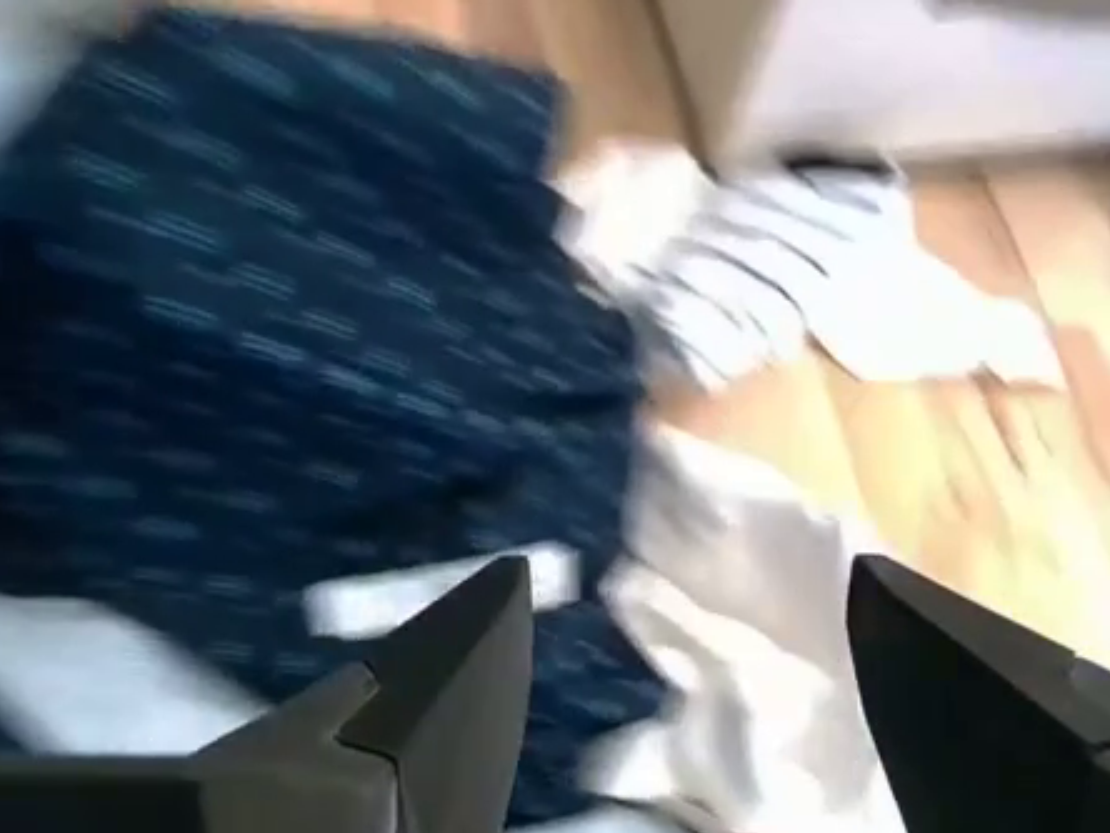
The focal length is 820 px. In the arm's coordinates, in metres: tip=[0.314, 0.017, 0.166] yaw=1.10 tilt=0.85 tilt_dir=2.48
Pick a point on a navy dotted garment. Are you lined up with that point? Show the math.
Navy dotted garment: at (283, 388)
Going straight down, the gripper lands at: (520, 749)
Offset right in the picture ≈ -0.065 m
Offset up in the picture ≈ 0.051 m
Picture right, in the arm's axes = (cos(yaw), sin(yaw)) = (cos(1.10), sin(1.10)) = (0.454, 0.891)
Picture up, in the arm's axes = (-sin(yaw), cos(yaw)) = (-0.891, 0.454)
Move = offset right × picture right + offset up × picture up = -0.065 × (0.454, 0.891) + 0.051 × (-0.891, 0.454) = (-0.075, -0.035) m
New position = tip + move = (0.314, 0.017) + (-0.075, -0.035) = (0.239, -0.018) m
Distance to move = √((-0.075)² + (-0.035)²) = 0.083 m
Lined up (within 0.02 m)? 0.083 ≥ 0.02, so no
